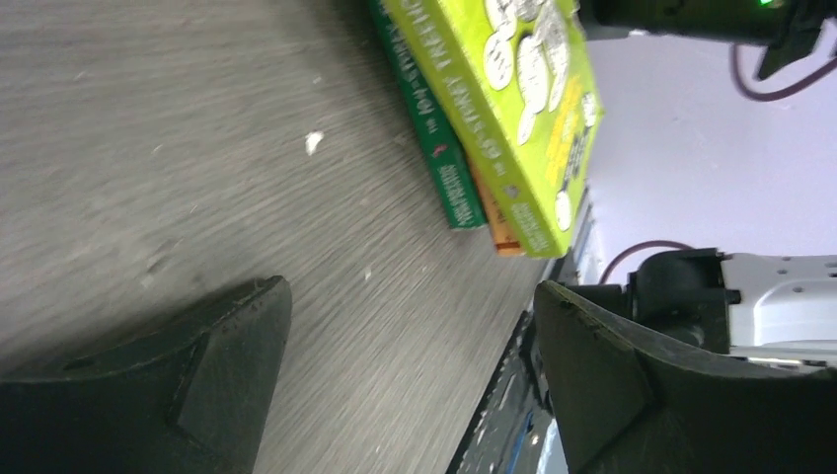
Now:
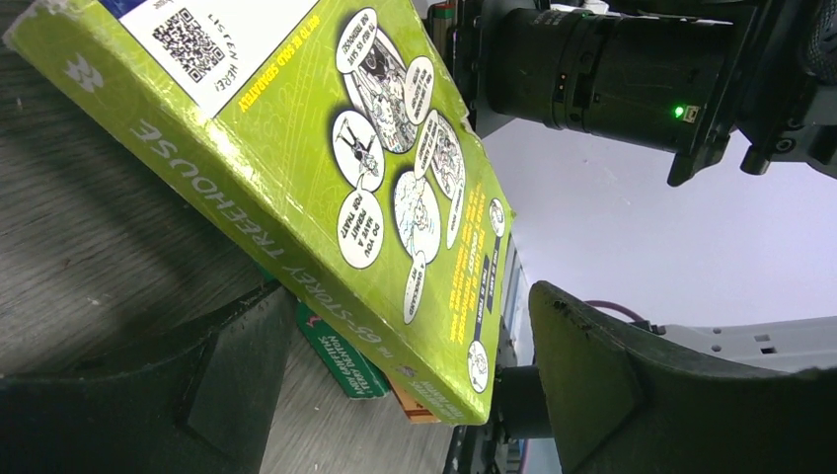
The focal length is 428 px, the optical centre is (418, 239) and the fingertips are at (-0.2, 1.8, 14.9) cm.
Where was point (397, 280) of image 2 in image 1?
[515, 111]
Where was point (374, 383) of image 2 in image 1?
[475, 214]
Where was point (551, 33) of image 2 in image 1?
out of view
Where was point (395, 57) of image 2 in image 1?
out of view
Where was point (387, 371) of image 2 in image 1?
[494, 195]
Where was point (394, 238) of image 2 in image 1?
[515, 80]
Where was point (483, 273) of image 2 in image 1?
[572, 146]
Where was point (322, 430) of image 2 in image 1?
[431, 245]
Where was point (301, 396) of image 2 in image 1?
[419, 213]
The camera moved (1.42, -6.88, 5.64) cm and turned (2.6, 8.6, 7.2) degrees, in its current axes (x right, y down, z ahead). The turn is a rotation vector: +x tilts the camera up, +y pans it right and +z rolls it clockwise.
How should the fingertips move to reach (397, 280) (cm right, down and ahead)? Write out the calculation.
Same point in image 1: (515, 111)
Lens distortion: small
With the camera's turn undone = (515, 111) rotated by (-2.6, -8.6, -7.2) degrees = (434, 127)
Parallax in y = 127 - 280 = -153 px
Pixels from centre = 127 - 239 = -112 px
Depth = (focal length * move down - pixels from centre * move ahead) / parallax = (428 * (-6.88) - (-112) * 5.64) / (-153) = (-2944.64 - (-631.68)) / (-153) = -2312.96 / (-153) = 15.1 cm
Right of the camera = (x - centre x) * depth / focal length = (397 - 418) * 15.1 / 428 = -0.7 cm
Down from the camera = (y - centre y) * depth / focal length = (280 - 239) * 15.1 / 428 = 1.4 cm
From the fingertips = (right, down, depth) - fingertips = (-0.7, 1.4, 15.1) - (-0.2, 1.8, 14.9) = (-0.5, -0.4, 0.2) cm
Between the fingers? yes
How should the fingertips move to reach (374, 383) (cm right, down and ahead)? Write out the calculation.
Same point in image 1: (475, 214)
Lens distortion: small
With the camera's turn undone = (475, 214) rotated by (-2.6, -8.6, -7.2) degrees = (408, 231)
Parallax in y = 231 - 383 = -152 px
Pixels from centre = 231 - 239 = -8 px
Depth = (focal length * move down - pixels from centre * move ahead) / parallax = (428 * (-6.88) - (-8) * 5.64) / (-152) = (-2944.64 - (-45.12)) / (-152) = -2899.52 / (-152) = 19.1 cm
Right of the camera = (x - centre x) * depth / focal length = (374 - 418) * 19.1 / 428 = -2.0 cm
Down from the camera = (y - centre y) * depth / focal length = (383 - 239) * 19.1 / 428 = 6.4 cm
From the fingertips = (right, down, depth) - fingertips = (-2.0, 6.4, 19.1) - (-0.2, 1.8, 14.9) = (-1.8, 4.6, 4.2) cm
Between the fingers? no
